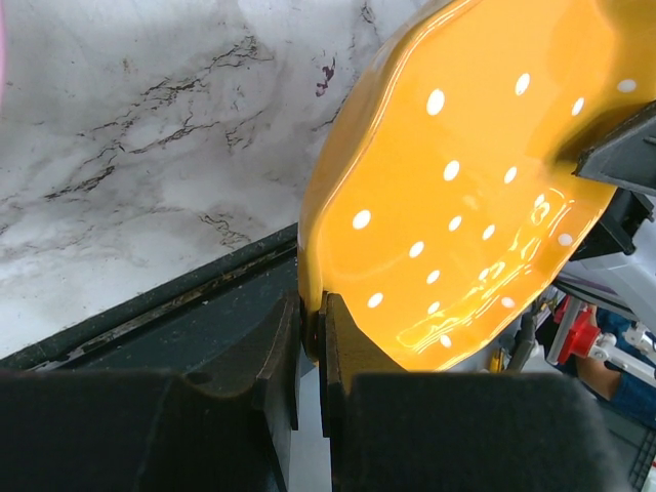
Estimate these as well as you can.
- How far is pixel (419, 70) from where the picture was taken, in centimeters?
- About 11.9 centimeters.
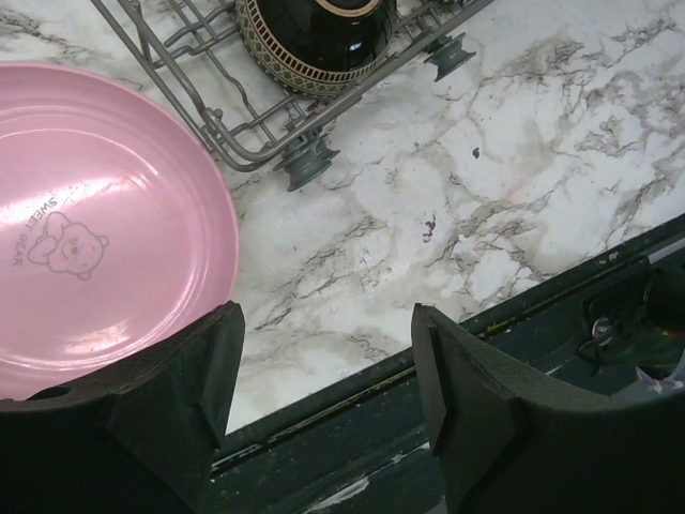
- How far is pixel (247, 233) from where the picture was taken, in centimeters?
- About 30.6 centimeters.
